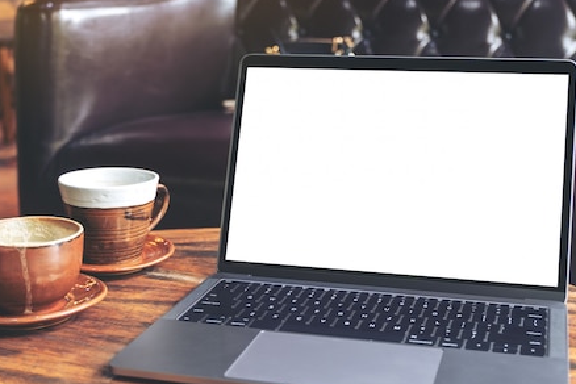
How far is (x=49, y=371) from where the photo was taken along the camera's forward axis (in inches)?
25.5

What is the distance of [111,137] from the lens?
1699mm

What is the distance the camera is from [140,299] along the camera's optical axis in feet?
2.66

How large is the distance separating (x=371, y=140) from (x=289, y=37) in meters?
1.23

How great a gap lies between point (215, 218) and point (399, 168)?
2.51ft

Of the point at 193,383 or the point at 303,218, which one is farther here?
the point at 303,218

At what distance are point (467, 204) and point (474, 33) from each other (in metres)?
1.17

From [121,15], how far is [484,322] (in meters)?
1.29

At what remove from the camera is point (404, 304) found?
2.52ft

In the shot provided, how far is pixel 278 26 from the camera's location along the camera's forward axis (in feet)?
6.76

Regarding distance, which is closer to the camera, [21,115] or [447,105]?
[447,105]

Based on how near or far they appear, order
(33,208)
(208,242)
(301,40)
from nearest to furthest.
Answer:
(208,242) < (33,208) < (301,40)

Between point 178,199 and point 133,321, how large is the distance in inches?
33.9

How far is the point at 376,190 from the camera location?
2.81 ft

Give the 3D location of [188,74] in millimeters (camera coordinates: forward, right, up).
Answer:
(1979, -233, 277)

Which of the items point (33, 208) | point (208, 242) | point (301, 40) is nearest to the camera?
point (208, 242)

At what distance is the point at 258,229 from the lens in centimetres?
87

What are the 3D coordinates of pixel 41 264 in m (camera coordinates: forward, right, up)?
(0.70, -0.20, -0.06)

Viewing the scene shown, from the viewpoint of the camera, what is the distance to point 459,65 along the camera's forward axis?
2.81ft

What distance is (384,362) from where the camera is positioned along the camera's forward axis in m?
0.64

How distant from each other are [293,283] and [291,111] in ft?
0.63

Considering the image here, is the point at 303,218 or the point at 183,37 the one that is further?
the point at 183,37

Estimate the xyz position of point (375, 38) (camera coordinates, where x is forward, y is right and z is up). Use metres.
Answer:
(2.00, 0.21, 0.37)
